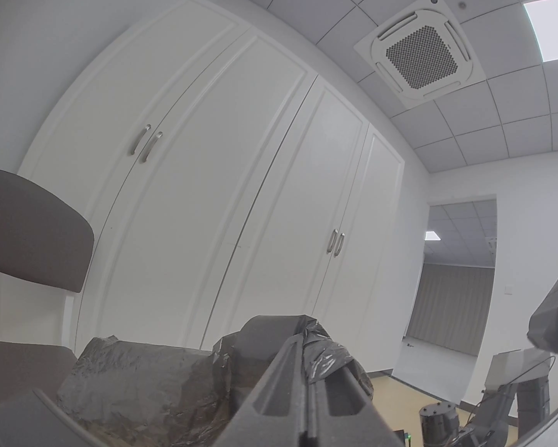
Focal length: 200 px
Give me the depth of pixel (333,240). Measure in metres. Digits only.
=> 0.841
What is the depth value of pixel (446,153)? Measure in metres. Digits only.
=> 2.020
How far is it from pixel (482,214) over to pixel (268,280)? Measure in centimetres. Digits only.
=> 413.2
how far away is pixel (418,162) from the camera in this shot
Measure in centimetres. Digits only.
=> 235.7
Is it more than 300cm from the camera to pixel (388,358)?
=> No
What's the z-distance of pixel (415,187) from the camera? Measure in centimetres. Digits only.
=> 225.8
